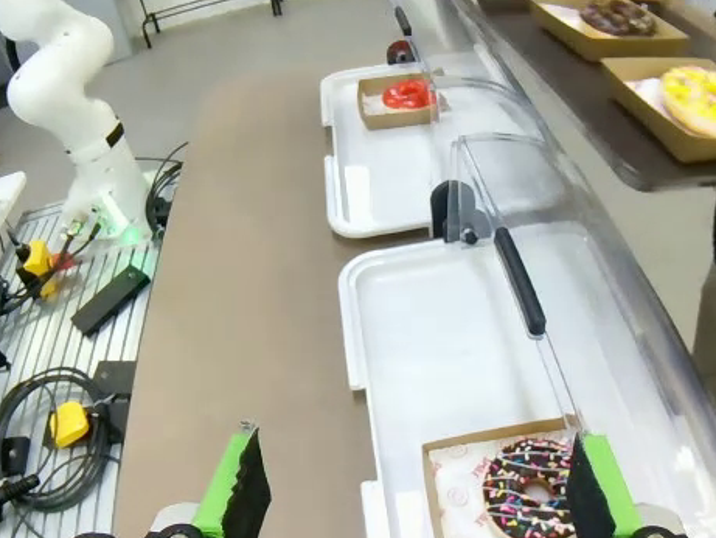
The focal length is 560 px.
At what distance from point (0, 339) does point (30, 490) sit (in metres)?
0.365

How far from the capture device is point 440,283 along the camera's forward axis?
629 millimetres

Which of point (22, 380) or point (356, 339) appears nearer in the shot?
point (356, 339)

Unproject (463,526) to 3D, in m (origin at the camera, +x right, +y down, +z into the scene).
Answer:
(0.087, 0.215, 0.432)

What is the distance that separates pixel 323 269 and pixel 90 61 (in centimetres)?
58.3

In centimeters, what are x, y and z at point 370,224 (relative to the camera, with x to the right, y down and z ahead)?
(1.5, -5.4, 68.9)

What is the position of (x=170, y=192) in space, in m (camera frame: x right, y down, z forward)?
(-0.376, -0.156, 1.079)

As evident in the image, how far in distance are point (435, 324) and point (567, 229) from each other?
0.212 metres

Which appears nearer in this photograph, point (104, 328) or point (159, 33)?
point (104, 328)

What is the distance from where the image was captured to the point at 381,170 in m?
0.799

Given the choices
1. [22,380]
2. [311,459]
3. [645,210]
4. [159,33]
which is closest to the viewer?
[311,459]

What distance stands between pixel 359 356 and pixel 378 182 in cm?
30.5

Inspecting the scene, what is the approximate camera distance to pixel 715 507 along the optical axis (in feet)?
1.222

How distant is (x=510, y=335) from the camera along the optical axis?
570mm

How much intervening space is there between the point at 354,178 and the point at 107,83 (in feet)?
11.258

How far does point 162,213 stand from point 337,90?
1.319 ft

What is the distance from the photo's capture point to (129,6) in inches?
151.26

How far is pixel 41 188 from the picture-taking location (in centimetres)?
274.9

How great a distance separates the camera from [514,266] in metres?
0.369

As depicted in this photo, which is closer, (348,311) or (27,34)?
(348,311)

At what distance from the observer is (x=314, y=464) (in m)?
0.507

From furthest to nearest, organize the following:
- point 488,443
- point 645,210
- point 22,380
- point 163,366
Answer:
point 645,210 > point 22,380 > point 163,366 > point 488,443

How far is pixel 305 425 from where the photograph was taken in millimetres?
538
